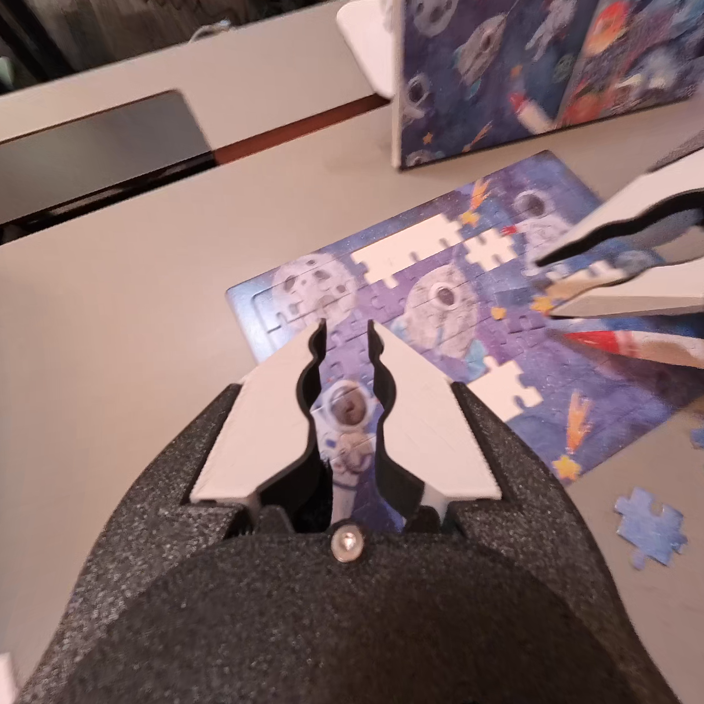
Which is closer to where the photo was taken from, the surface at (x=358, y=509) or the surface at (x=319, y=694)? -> the surface at (x=319, y=694)
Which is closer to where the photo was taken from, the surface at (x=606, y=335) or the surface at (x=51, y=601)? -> the surface at (x=51, y=601)
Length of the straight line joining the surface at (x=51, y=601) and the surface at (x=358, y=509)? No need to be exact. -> 0.17 meters
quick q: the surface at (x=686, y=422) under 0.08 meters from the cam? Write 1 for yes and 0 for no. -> 0
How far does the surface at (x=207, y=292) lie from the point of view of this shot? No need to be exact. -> 0.21 meters
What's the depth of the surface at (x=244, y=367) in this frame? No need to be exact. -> 0.20 meters
